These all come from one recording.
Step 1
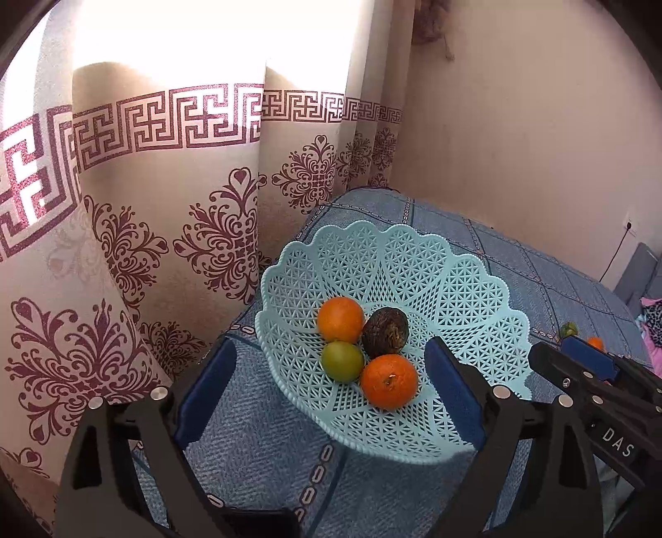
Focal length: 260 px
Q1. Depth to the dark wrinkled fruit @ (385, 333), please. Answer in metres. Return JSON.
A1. {"estimate_m": 0.179}

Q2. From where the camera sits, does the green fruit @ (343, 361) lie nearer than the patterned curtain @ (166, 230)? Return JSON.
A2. {"estimate": true}

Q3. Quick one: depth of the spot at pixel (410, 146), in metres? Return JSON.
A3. {"estimate_m": 1.036}

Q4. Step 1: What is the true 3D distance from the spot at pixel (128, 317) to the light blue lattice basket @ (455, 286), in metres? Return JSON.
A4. {"estimate_m": 0.277}

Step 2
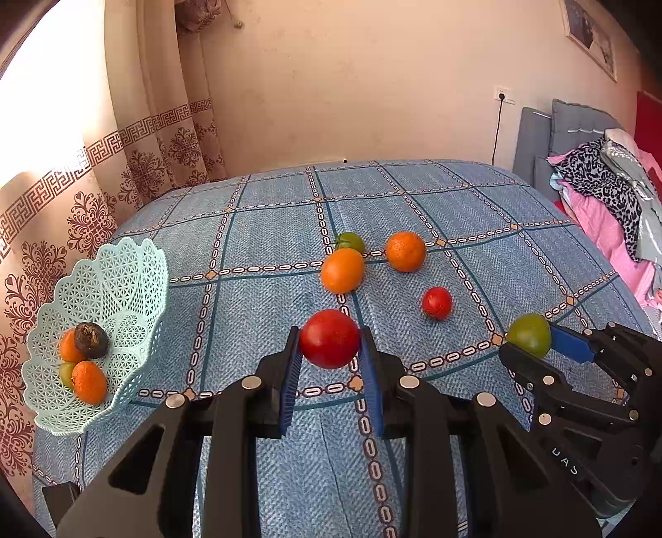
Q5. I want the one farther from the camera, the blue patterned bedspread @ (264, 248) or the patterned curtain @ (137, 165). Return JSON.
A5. {"estimate": "patterned curtain"}

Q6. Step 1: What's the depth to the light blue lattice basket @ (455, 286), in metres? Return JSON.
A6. {"estimate_m": 0.233}

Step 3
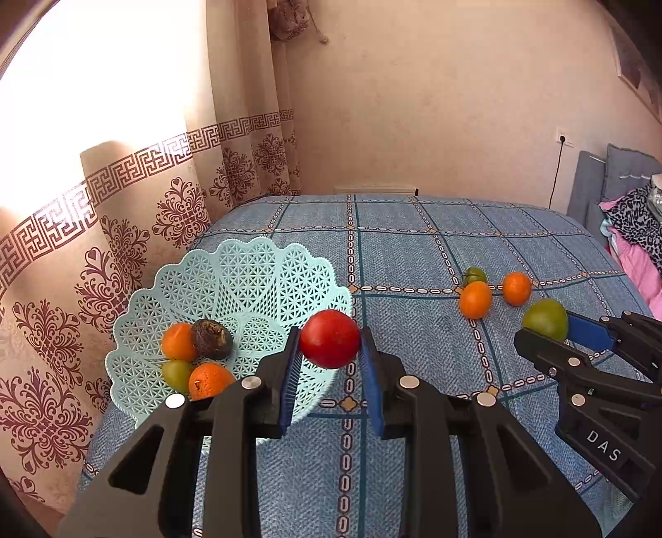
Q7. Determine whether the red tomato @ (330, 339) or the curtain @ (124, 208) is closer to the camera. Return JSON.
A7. {"estimate": "red tomato"}

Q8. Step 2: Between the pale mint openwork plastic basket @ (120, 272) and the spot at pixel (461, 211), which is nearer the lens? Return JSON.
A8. {"estimate": "pale mint openwork plastic basket @ (120, 272)"}

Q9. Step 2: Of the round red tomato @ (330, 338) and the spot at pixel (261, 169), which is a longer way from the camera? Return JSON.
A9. {"estimate": "spot at pixel (261, 169)"}

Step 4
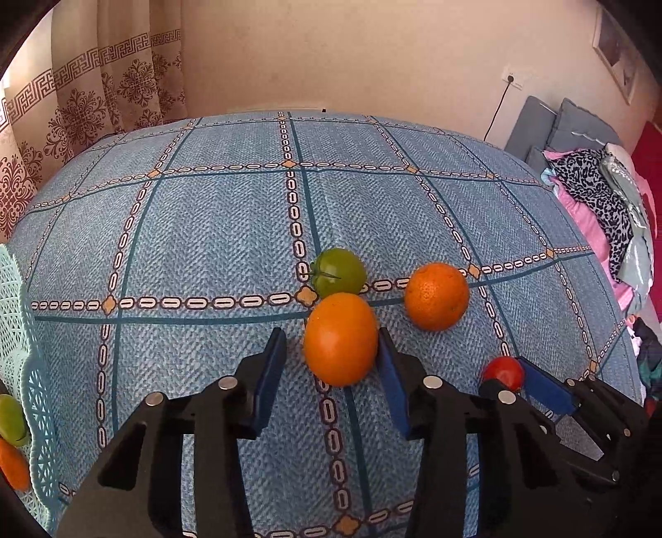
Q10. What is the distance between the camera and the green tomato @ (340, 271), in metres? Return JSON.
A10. {"estimate_m": 0.129}

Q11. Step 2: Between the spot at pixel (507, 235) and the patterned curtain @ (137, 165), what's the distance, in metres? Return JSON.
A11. {"estimate_m": 0.779}

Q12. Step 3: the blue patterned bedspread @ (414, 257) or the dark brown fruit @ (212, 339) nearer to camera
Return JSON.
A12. {"estimate": "dark brown fruit"}

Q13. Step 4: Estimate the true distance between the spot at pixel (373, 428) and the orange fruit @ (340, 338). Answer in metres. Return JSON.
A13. {"estimate_m": 0.054}

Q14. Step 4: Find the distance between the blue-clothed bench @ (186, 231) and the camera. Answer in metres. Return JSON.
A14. {"estimate_m": 0.152}

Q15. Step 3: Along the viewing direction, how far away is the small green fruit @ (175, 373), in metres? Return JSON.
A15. {"estimate_m": 0.167}

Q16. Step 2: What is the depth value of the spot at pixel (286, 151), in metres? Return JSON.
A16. {"estimate_m": 1.096}

